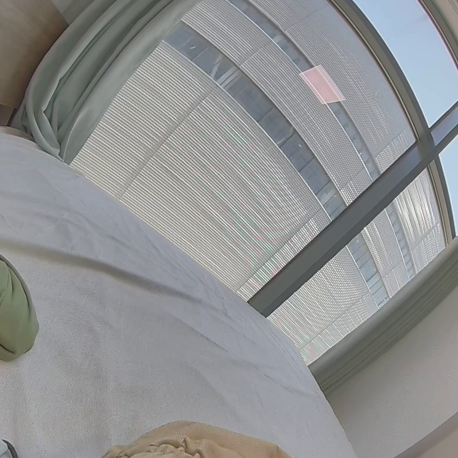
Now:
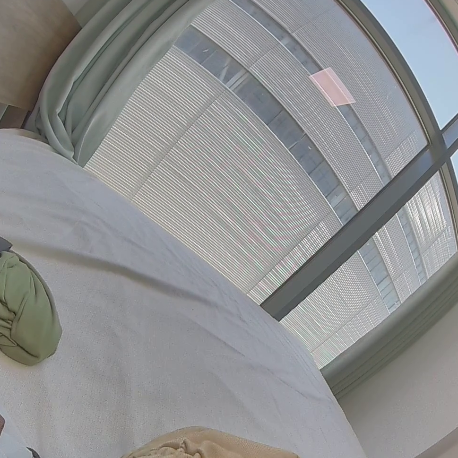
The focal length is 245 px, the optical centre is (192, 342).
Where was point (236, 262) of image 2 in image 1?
[223, 259]
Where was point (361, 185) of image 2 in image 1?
[351, 183]
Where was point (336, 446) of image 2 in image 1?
[322, 440]
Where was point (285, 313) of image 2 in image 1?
[272, 308]
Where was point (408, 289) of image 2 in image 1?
[397, 284]
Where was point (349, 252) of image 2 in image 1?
[337, 248]
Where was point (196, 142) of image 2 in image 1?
[182, 139]
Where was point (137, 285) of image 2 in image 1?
[119, 281]
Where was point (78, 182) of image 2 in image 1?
[62, 179]
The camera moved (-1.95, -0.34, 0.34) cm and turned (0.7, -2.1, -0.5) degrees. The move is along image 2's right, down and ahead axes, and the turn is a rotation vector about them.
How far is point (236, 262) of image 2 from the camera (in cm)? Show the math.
Match in image 1: (223, 259)
Lens distortion: small
With the camera's turn undone = (223, 259) rotated by (-0.7, 2.1, 0.5) degrees = (233, 262)
Disparity in x = 233 − 236 = -3 px, too small to triangulate
Depth by eye ≈ 135.4 cm
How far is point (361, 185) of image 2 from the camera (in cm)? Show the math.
Match in image 1: (351, 183)
Lens distortion: too large to triangulate
Depth by eye ≈ 109.9 cm
